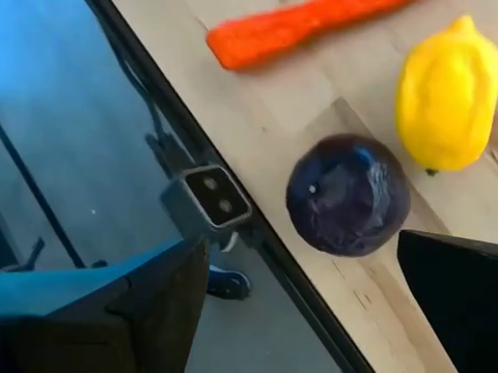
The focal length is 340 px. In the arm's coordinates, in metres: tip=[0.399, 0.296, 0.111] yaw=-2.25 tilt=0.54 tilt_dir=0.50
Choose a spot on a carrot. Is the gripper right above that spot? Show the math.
Carrot: at (293, 29)
Where the gripper would land: (358, 207)
Error right in the picture ≈ -0.050 m
Error up in the picture ≈ 0.096 m
Picture right, in the arm's axes = (cos(yaw), sin(yaw)) = (cos(-2.25), sin(-2.25)) = (-0.628, -0.778)
Picture up, in the arm's axes = (-sin(yaw), cos(yaw)) = (0.778, -0.628)
Move = error right * picture right + error up * picture up = -0.050 * (-0.628, -0.778) + 0.096 * (0.778, -0.628) = (0.106, -0.021) m
Target = tip + move = (0.399, 0.296) + (0.106, -0.021) = (0.505, 0.275) m
Length of the move = sqrt(0.106^2 + (-0.021)^2) = 0.108 m
Lined up (within 0.02 m)? 0.108 >= 0.02, so no
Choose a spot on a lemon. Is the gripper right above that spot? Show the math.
Lemon: at (450, 93)
Where the gripper would land: (358, 207)
Error right in the picture ≈ 0.036 m
Error up in the picture ≈ 0.053 m
Picture right, in the arm's axes = (cos(yaw), sin(yaw)) = (cos(-2.25), sin(-2.25)) = (-0.628, -0.778)
Picture up, in the arm's axes = (-sin(yaw), cos(yaw)) = (0.778, -0.628)
Move = error right * picture right + error up * picture up = 0.036 * (-0.628, -0.778) + 0.053 * (0.778, -0.628) = (0.019, -0.061) m
Target = tip + move = (0.399, 0.296) + (0.019, -0.061) = (0.418, 0.235) m
Length of the move = sqrt(0.019^2 + (-0.061)^2) = 0.064 m
Lined up (within 0.02 m)? 0.064 >= 0.02, so no
